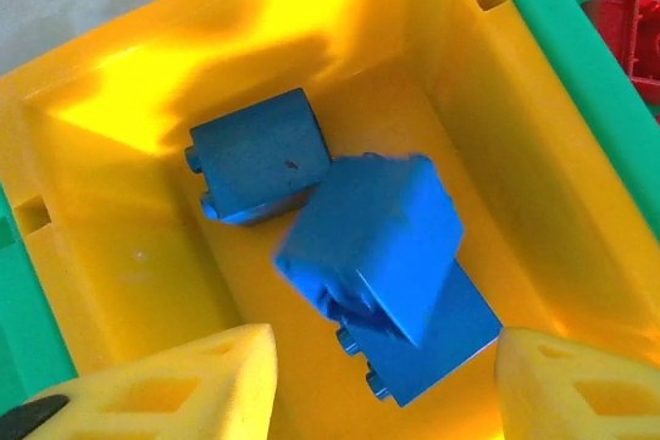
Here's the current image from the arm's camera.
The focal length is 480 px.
1. Are the gripper and the orange-yellow bin at <512, 184> aligned to within 2cm? (yes/no)
No.
2. how far do the fingers have to go forward to get to the orange-yellow bin at <512, 184>
Looks like 6cm.
